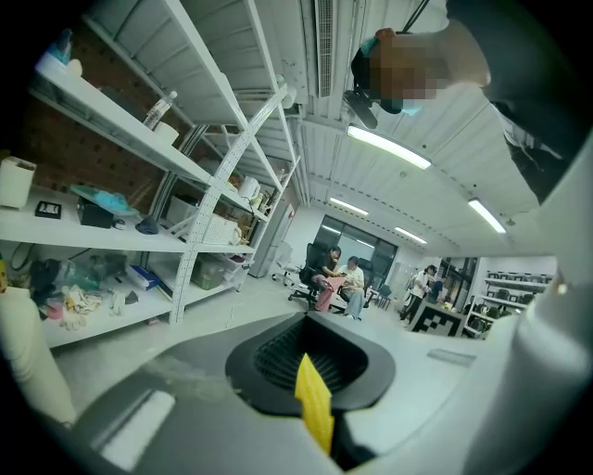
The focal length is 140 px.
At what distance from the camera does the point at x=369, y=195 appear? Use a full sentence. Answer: The distance from the camera to the point at x=369, y=195 comes out to 3.32 m.
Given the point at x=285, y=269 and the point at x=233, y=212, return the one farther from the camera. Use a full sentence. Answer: Depth comparison of the point at x=285, y=269 and the point at x=233, y=212: the farther is the point at x=285, y=269.
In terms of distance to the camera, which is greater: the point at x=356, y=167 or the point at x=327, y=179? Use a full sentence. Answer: Looking at the point at x=356, y=167 and the point at x=327, y=179, the one further back is the point at x=327, y=179.
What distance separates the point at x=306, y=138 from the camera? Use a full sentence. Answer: The distance between the lens and the point at x=306, y=138 is 2.34 m.
